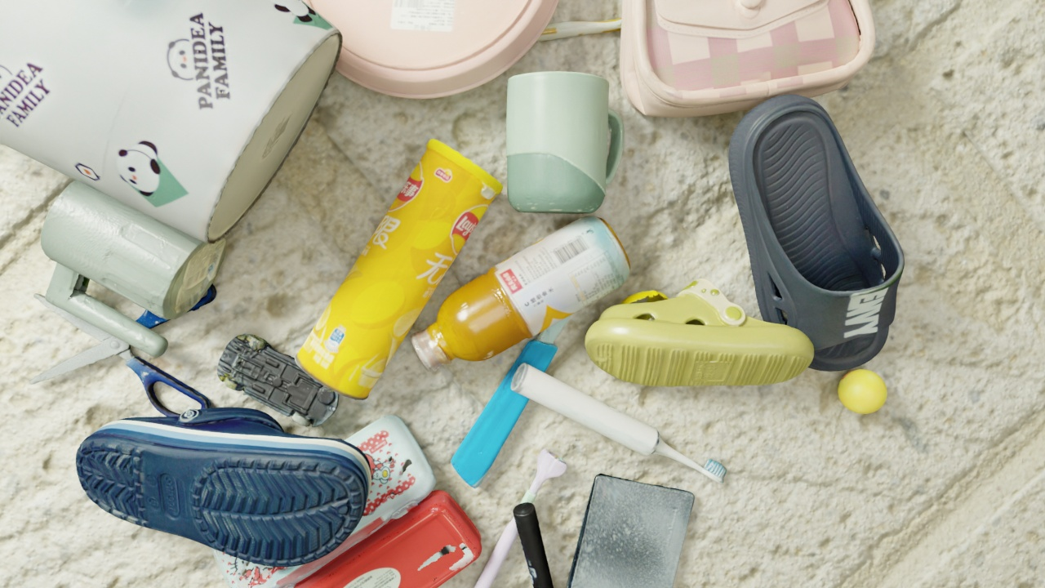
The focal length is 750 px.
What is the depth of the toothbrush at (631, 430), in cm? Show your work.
Edge pixels: (514, 374), (722, 478)
Real size parallel to the image plane ≈ 20.5 cm
Size in the image = sqrt((722 - 514)^2 + (478 - 374)^2) = 233 px
Distance = focal length * real size / size in the image = 750 * 20.5 / 233 = 66.0 cm
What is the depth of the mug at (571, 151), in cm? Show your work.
Edge pixels: (564, 71), (564, 213)
Real size parallel to the image plane ≈ 11.8 cm
Size in the image = 213 - 71 = 142 px
Distance = focal length * real size / size in the image = 750 * 11.8 / 142 = 62.3 cm
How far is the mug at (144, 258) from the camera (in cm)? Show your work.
Edge pixels: (40, 231), (204, 297)
Real size parallel to the image plane ≈ 13.9 cm
Size in the image = sqrt((204 - 40)^2 + (297 - 231)^2) = 177 px
Distance = focal length * real size / size in the image = 750 * 13.9 / 177 = 58.9 cm
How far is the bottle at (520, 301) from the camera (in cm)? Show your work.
Edge pixels: (417, 356), (620, 240)
Real size parallel to the image plane ≈ 19.6 cm
Size in the image = sqrt((620 - 417)^2 + (356 - 240)^2) = 234 px
Distance = focal length * real size / size in the image = 750 * 19.6 / 234 = 62.8 cm
